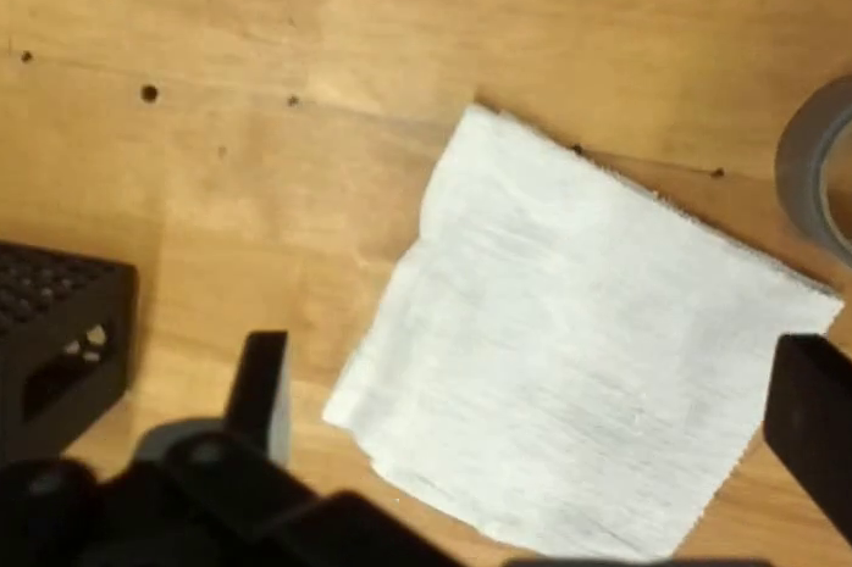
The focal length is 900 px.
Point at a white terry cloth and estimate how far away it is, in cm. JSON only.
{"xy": [547, 401], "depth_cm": 46.5}
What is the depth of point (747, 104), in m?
0.427
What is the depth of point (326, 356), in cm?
49.4
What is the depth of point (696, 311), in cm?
44.0
